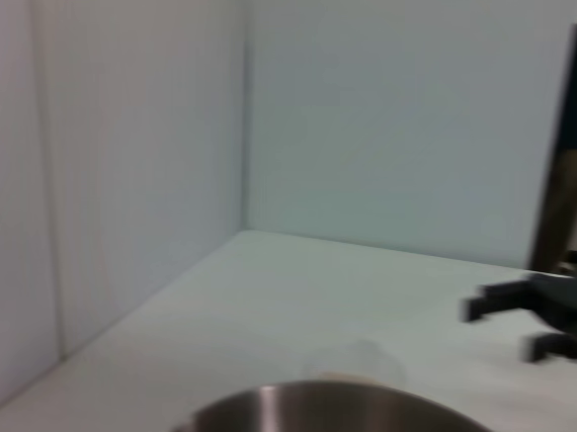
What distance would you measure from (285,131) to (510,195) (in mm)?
306

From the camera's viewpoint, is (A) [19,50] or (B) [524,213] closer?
(A) [19,50]

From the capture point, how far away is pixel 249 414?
0.39m

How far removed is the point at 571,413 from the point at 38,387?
449 millimetres

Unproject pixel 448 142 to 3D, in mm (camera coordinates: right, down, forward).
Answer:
(203, -94, 795)

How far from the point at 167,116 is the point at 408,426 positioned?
1.382 feet

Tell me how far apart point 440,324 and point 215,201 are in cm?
33.0

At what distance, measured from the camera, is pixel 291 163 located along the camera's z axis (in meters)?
0.87

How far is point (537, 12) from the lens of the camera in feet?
2.38

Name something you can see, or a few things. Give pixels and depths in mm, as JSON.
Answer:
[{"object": "faint cup", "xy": [352, 361], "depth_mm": 583}]

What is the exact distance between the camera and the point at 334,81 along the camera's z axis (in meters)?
0.82

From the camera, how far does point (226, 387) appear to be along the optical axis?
538 millimetres

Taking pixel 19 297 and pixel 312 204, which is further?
pixel 312 204

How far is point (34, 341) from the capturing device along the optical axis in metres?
0.53

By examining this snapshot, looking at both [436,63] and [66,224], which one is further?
[436,63]

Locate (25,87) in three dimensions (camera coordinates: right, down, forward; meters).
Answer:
(-0.202, -0.099, 0.473)

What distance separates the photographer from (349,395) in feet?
1.33

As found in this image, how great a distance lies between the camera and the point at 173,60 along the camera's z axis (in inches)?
26.07
